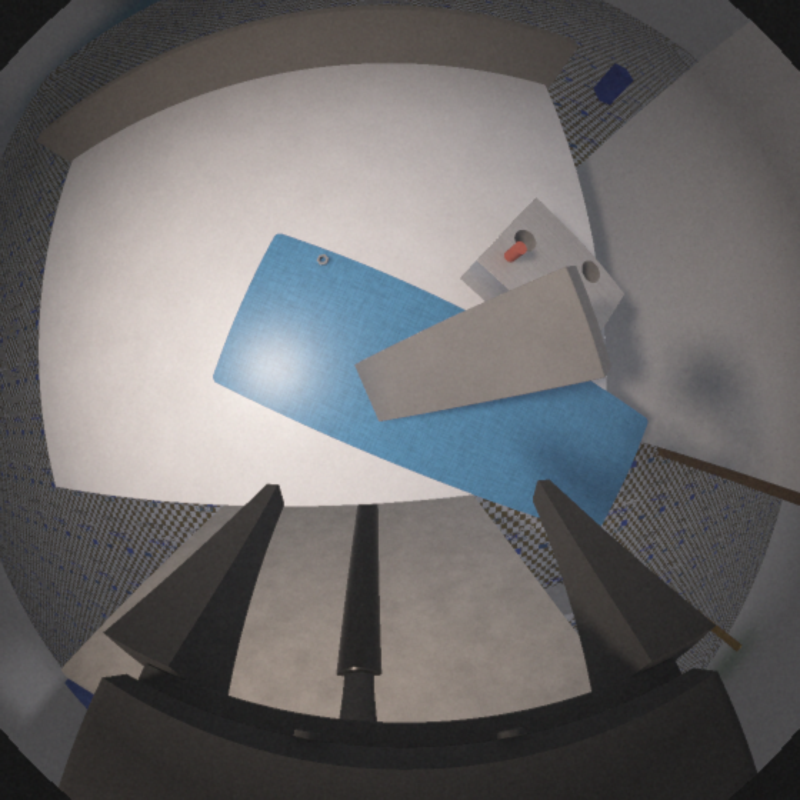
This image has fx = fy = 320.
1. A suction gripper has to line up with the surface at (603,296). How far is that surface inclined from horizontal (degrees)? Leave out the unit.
0
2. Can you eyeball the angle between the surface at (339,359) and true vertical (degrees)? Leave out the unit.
90
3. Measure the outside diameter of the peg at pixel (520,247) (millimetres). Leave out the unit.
14
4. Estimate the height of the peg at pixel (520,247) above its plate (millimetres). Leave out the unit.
29
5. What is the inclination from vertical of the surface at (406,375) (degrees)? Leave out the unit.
36
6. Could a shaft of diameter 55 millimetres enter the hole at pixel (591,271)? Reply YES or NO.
NO
